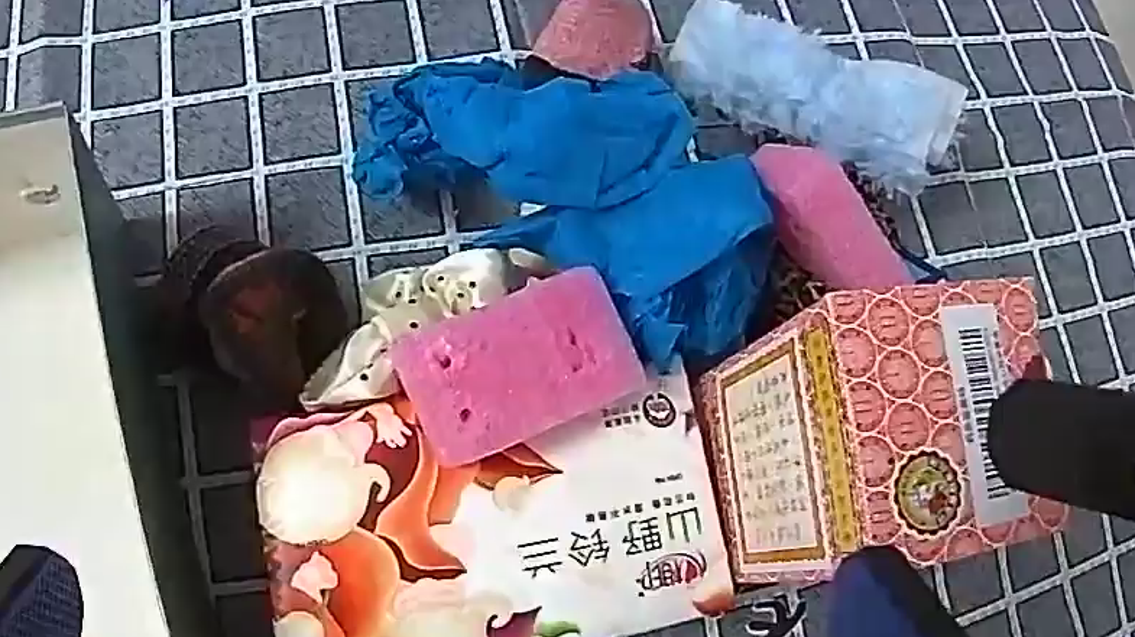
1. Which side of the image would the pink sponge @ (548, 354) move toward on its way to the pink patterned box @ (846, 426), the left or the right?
right
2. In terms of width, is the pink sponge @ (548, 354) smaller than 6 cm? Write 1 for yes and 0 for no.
1
